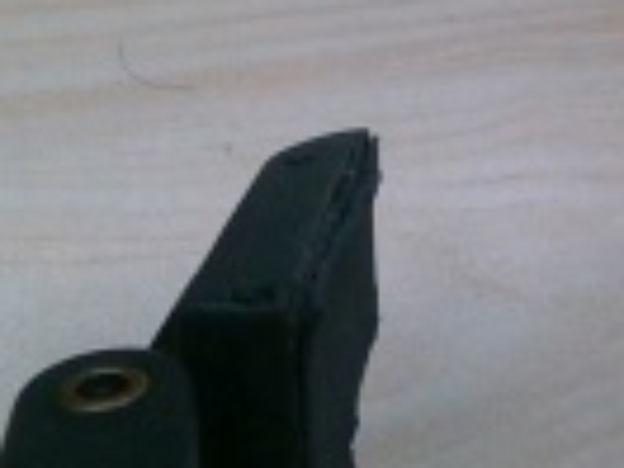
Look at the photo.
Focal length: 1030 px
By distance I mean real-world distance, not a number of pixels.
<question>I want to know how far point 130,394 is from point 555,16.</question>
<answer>12.8 cm.</answer>
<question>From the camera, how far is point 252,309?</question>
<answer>7.6 cm.</answer>
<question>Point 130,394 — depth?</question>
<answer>7.4 cm.</answer>
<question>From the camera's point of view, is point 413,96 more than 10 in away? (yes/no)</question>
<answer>No.</answer>
